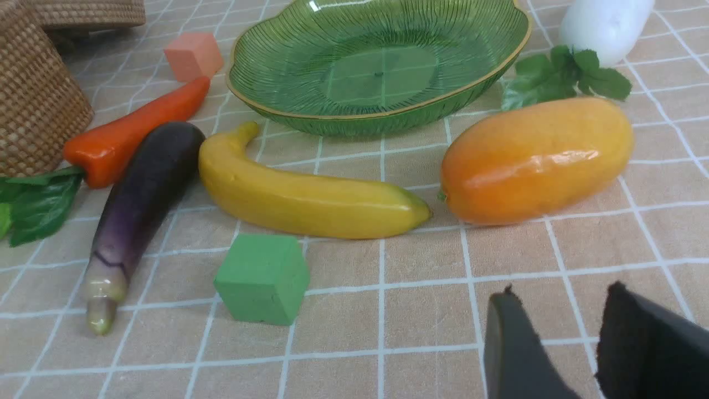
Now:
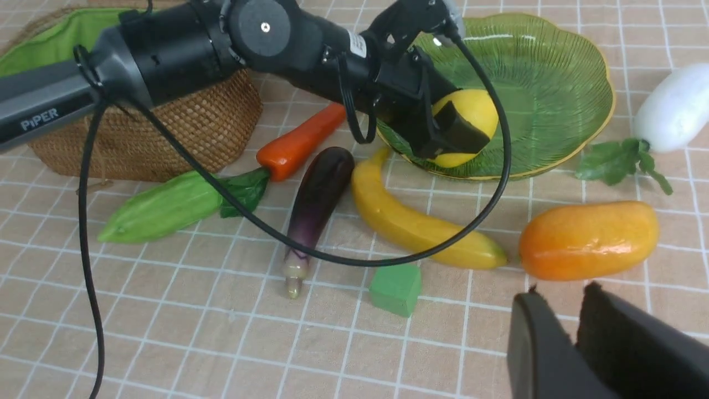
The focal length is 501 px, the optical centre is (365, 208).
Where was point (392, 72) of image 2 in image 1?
moved
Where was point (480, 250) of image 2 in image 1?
[388, 203]
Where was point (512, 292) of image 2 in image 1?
[446, 258]
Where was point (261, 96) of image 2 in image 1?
[90, 100]
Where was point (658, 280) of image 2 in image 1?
[648, 202]
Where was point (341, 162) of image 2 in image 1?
[183, 137]
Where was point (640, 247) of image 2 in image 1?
[615, 142]
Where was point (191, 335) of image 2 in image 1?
out of view
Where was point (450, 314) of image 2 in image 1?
[356, 306]
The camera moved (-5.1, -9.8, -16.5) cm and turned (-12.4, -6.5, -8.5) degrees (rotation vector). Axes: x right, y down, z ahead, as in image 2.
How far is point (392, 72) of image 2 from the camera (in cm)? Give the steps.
Same point in image 1: it moved, so can't triangulate
Depth: about 40.1 cm
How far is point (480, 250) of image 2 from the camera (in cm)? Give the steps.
Same point in image 1: (388, 203)
Lens distortion: small
Corrected for the turn = (388, 203) rotated by (12.4, 6.5, 8.5) degrees = (456, 100)
Disparity in y = 100 - 250 = -150 px
Pixels from centre = 100 - 208 = -108 px
Depth = (focal length * move down - pixels from centre * move ahead) / disparity = (501 * (-9.8) - (-108) * (-16.5)) / (-150) = (-4909.8 - 1782) / (-150) = -6691.8 / (-150) = 44.6 cm
